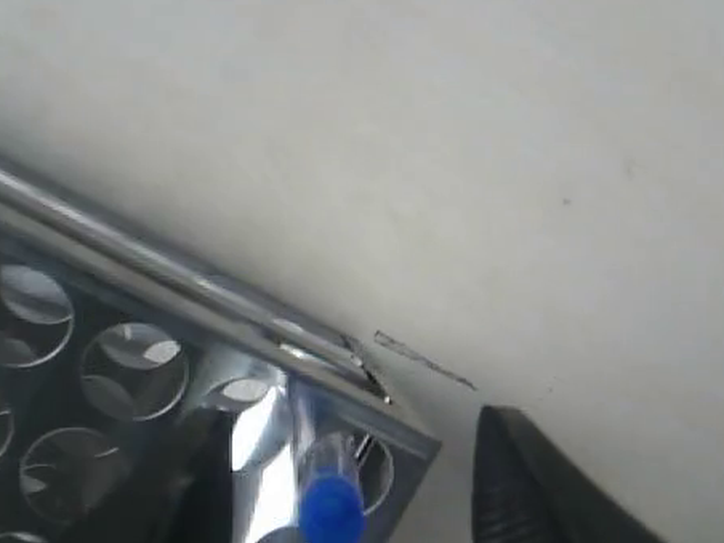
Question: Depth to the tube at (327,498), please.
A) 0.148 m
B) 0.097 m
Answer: A

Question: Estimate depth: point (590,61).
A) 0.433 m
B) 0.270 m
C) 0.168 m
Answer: B

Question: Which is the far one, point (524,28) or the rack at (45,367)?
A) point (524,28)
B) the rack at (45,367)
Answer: A

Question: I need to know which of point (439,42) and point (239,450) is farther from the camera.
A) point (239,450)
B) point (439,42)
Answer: B

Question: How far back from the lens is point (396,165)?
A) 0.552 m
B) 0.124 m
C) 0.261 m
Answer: C

